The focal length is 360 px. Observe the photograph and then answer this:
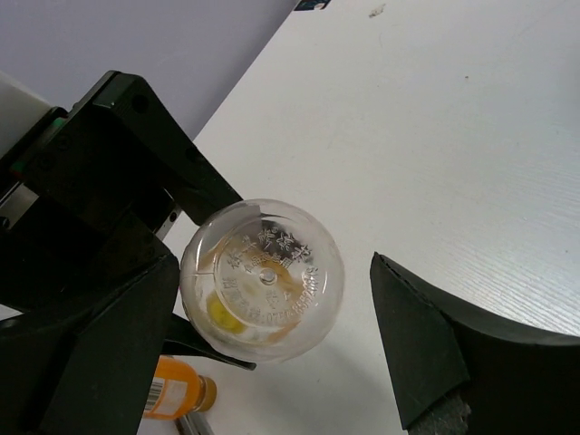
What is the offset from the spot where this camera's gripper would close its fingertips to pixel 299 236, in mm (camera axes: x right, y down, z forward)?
(10, -11, -3)

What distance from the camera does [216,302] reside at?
0.139 metres

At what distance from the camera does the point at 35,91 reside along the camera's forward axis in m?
0.634

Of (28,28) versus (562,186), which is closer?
(562,186)

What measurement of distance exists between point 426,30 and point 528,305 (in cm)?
42.0

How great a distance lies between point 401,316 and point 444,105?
0.404m

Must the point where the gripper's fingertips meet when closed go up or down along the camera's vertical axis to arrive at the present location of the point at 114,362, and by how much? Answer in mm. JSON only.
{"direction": "down", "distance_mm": 21}

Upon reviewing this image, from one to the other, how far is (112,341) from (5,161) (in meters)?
0.089

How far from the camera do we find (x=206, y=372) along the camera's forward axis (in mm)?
459

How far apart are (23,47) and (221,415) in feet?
2.217

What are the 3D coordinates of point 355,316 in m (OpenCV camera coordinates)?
(0.070, 0.100, 0.377)

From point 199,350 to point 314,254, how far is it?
0.074 m

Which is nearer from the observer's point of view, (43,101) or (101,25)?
(43,101)

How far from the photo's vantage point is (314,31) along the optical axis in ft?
2.329

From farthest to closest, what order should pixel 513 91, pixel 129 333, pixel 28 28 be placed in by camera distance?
pixel 28 28, pixel 513 91, pixel 129 333

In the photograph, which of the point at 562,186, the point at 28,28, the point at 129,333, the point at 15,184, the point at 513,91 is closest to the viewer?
the point at 129,333

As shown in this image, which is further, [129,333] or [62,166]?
[62,166]

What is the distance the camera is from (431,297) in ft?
0.316

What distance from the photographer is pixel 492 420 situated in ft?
0.213

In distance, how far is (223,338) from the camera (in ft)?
0.477

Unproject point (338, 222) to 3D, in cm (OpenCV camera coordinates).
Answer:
(6.1, -0.1, 45.0)

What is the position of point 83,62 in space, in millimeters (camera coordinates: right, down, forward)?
(-387, -300, 657)

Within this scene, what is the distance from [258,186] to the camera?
578 millimetres

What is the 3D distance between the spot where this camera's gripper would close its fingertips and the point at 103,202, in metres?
0.083

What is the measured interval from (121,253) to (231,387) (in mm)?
309

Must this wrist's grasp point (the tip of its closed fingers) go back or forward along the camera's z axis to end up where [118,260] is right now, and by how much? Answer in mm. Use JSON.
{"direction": "forward", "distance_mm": 27}

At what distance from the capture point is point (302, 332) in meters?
0.139
